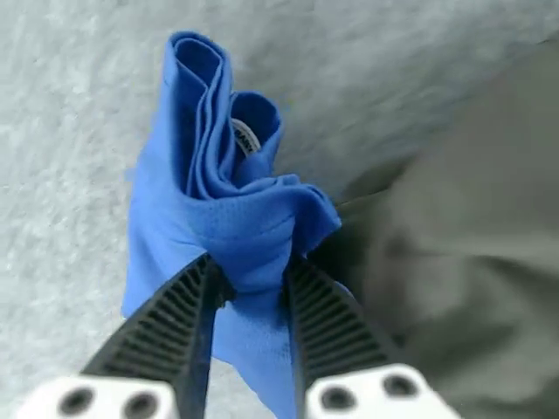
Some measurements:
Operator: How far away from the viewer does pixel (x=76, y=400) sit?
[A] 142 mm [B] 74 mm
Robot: B
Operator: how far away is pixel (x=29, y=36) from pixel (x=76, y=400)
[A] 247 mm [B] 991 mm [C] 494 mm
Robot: A
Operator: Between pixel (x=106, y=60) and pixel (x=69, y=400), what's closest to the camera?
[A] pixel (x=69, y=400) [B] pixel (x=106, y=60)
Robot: A
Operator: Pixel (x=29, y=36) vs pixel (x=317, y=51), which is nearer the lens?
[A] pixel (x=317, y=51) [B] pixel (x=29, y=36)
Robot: A
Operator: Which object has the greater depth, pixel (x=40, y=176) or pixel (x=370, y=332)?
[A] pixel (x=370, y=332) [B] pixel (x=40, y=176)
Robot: B
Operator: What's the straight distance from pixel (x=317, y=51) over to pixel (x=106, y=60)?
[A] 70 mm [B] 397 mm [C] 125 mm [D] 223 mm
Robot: C
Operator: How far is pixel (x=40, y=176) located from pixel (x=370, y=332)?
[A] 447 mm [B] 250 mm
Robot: B
